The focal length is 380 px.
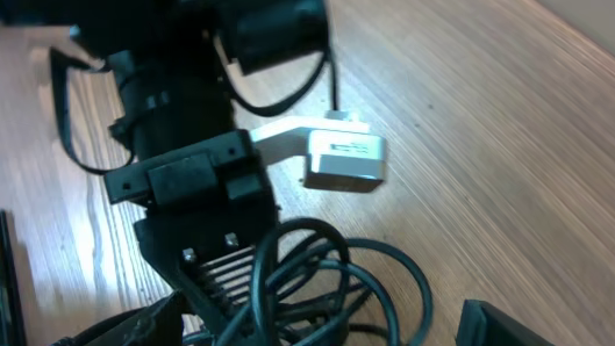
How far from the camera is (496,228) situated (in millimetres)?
364

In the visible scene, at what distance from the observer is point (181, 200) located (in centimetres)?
16.9

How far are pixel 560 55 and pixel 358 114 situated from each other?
0.806 feet

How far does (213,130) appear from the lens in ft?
0.639

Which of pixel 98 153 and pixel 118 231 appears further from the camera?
pixel 98 153

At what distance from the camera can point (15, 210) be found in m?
0.523

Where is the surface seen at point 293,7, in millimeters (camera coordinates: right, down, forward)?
(-7, -88, 203)

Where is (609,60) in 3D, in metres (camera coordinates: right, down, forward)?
(0.342, -0.127, 0.408)

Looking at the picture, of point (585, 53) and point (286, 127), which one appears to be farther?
point (585, 53)

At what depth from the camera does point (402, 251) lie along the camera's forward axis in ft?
1.237

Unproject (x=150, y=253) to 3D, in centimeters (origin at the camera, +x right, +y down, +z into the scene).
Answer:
(-7.2, 3.7, 17.6)

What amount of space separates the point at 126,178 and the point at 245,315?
8.3 cm

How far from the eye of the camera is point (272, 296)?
181 mm

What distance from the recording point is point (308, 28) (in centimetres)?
20.9

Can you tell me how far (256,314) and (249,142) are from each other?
0.253ft

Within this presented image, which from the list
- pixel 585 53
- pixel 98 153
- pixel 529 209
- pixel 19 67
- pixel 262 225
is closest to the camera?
pixel 262 225

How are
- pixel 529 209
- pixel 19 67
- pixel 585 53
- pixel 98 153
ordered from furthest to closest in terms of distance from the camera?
pixel 19 67, pixel 98 153, pixel 585 53, pixel 529 209

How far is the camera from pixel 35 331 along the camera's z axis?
440 mm

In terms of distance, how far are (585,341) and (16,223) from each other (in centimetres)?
66.2

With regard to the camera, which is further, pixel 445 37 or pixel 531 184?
pixel 445 37

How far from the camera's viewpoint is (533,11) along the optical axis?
1.507ft

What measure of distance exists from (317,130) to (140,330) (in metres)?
0.138
